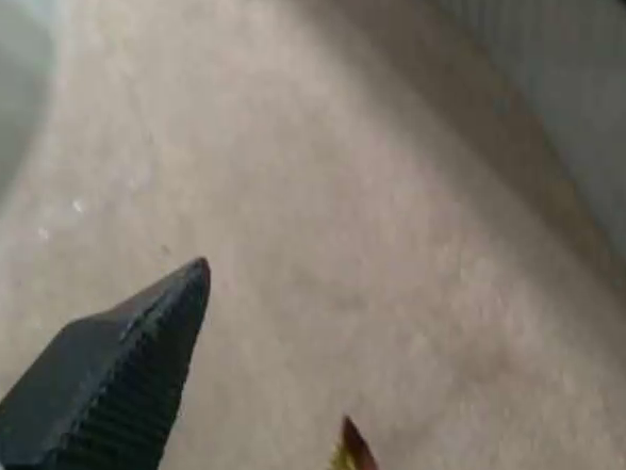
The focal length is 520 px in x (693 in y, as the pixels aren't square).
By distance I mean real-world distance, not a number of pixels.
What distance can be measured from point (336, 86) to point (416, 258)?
0.267 meters

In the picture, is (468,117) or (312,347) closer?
(312,347)

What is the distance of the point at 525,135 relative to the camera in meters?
0.589

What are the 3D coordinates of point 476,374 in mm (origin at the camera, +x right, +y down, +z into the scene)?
(144, 92, 439)

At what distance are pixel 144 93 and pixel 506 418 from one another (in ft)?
1.937

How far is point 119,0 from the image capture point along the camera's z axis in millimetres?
935

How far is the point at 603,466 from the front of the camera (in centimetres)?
37.2

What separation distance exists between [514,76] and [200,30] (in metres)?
0.497

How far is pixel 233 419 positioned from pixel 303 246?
0.160 m

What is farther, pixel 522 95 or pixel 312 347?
pixel 522 95

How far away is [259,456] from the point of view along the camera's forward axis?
446 millimetres

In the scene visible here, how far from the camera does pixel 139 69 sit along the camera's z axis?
808 millimetres

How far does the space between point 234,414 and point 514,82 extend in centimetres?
41.1

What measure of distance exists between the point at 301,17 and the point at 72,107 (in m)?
0.340

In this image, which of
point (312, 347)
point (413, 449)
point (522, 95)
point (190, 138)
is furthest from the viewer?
point (190, 138)

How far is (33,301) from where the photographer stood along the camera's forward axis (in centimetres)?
57.5

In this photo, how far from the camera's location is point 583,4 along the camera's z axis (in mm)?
428

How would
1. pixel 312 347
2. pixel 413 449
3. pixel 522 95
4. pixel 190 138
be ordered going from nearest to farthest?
pixel 413 449, pixel 312 347, pixel 522 95, pixel 190 138

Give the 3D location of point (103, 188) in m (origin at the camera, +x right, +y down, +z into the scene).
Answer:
(-0.246, -0.041, 0.669)

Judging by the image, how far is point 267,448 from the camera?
1.471 feet

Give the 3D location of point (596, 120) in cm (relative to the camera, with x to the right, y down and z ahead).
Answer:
(26.0, -7.9, 44.7)

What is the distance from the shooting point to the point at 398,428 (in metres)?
0.433

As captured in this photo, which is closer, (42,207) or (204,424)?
(204,424)
